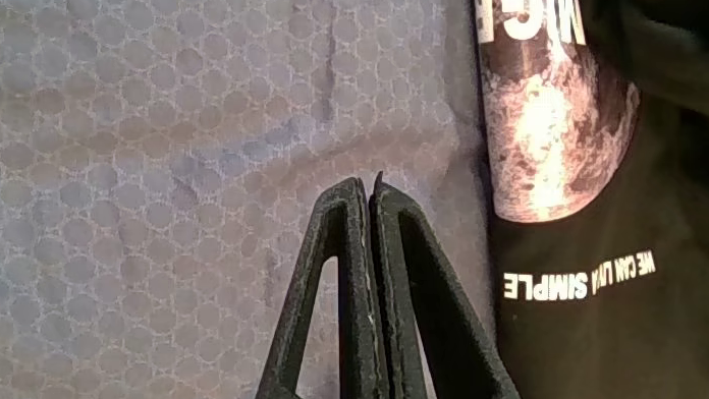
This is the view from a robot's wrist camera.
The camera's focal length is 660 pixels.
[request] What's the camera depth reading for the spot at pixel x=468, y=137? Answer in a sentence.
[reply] From the look of it, the spot at pixel x=468, y=137 is 8.7 inches from the camera.
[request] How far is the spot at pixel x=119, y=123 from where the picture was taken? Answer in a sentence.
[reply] The camera sees the spot at pixel x=119, y=123 at a depth of 6.2 inches.
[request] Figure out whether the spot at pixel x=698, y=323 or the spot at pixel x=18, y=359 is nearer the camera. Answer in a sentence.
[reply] Looking at the spot at pixel x=18, y=359 and the spot at pixel x=698, y=323, what sits nearer the lens is the spot at pixel x=18, y=359.
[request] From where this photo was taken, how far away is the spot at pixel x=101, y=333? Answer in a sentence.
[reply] The picture puts the spot at pixel x=101, y=333 at a depth of 6.1 inches.
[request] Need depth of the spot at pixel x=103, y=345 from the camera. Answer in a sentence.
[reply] The spot at pixel x=103, y=345 has a depth from the camera of 6.2 inches.
